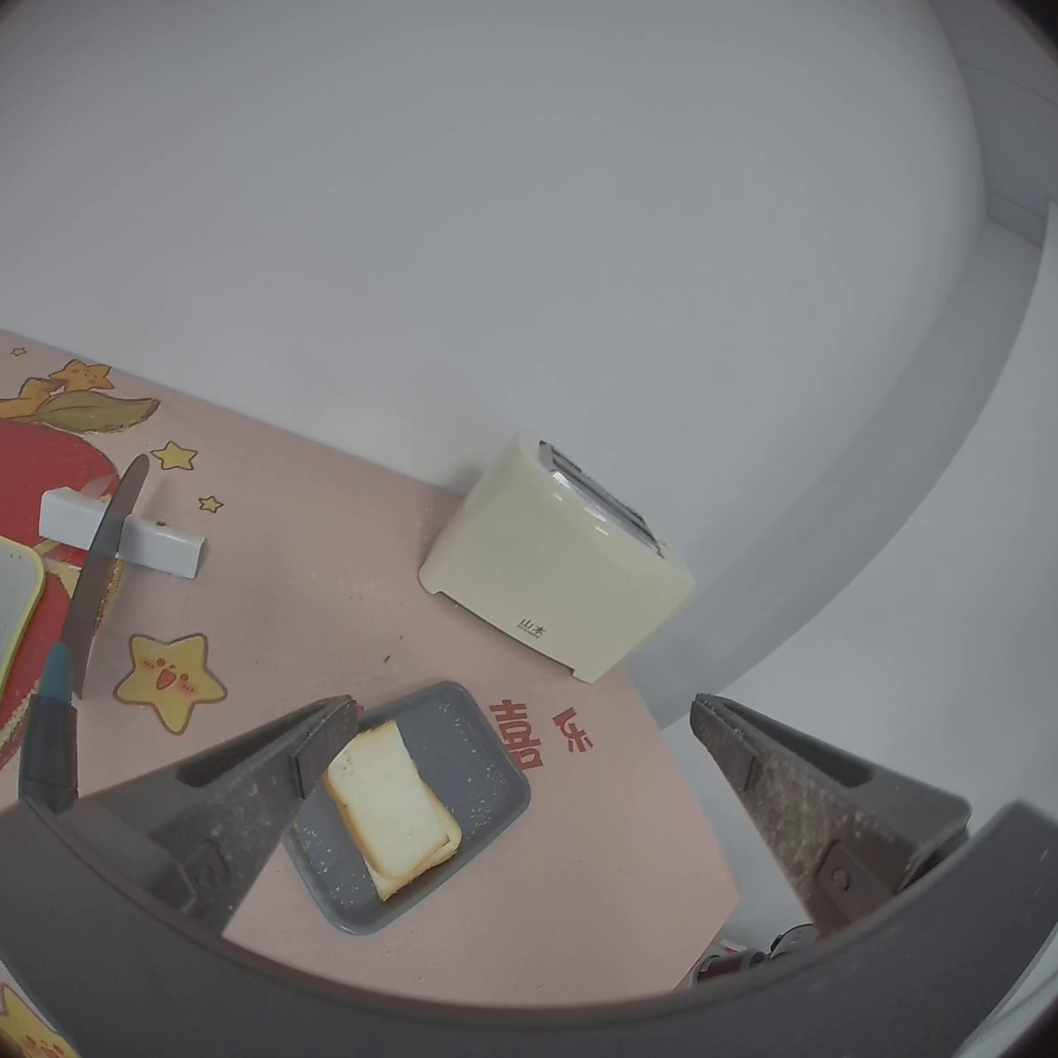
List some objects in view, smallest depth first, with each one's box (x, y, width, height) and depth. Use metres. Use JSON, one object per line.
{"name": "bread slice", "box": [324, 721, 126, 167], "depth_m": 0.156}
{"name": "gray tray", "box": [284, 683, 246, 252], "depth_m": 0.223}
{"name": "cream toaster", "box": [419, 433, 275, 250], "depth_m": 0.308}

